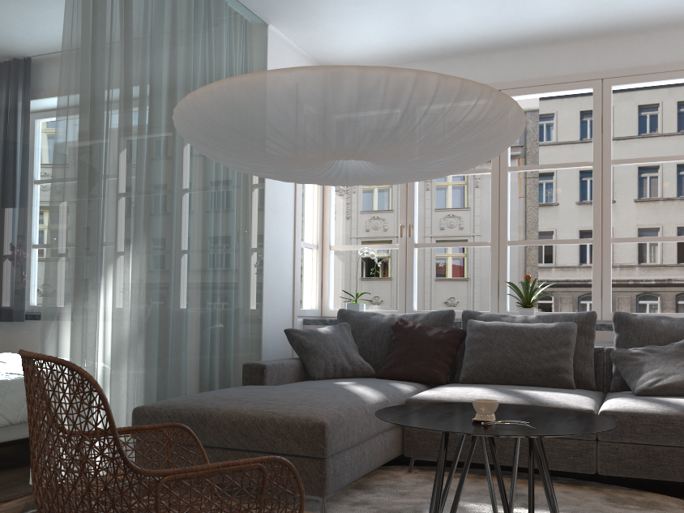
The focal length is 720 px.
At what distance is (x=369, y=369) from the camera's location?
449 cm

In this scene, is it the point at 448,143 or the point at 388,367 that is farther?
the point at 388,367

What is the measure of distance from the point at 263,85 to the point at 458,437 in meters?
2.08

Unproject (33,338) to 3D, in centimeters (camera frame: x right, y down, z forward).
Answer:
(-127, 34, 294)

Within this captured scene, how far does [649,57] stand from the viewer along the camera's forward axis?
4.87 metres

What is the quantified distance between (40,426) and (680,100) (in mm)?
60094

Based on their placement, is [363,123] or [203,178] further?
[203,178]

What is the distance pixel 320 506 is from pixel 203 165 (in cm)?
212

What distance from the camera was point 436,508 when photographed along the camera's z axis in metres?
2.45

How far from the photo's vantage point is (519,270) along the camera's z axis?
59.4m

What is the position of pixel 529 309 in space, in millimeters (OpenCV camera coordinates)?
(1258, 360, 4805)

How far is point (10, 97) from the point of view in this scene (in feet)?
9.44

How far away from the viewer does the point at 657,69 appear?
15.9 ft

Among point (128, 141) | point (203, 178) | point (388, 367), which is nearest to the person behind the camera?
point (128, 141)

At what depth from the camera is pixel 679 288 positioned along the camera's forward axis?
53477 millimetres

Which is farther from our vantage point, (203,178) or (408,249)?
(408,249)

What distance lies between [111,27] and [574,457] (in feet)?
9.86

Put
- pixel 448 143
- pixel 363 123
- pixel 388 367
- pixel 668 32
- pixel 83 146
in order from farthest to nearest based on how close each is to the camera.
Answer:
pixel 668 32, pixel 388 367, pixel 83 146, pixel 448 143, pixel 363 123

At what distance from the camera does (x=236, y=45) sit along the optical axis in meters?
4.52

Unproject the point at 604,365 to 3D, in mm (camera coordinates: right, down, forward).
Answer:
(1657, 690, 4499)

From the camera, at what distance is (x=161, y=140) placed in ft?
12.4

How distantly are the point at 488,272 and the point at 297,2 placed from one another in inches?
2272

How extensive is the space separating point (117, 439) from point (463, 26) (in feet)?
13.2
